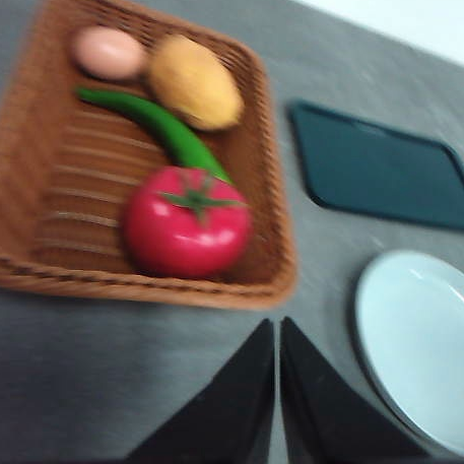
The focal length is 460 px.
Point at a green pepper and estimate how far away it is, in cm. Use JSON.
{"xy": [190, 151], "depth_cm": 36.4}
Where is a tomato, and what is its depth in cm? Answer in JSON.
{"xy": [187, 224], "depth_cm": 27.9}
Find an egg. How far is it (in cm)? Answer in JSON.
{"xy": [109, 53], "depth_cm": 38.7}
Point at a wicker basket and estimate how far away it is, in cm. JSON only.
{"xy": [63, 163], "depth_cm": 34.5}
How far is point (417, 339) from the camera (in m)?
0.408
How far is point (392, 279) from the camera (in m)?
0.435
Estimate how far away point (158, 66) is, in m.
0.393
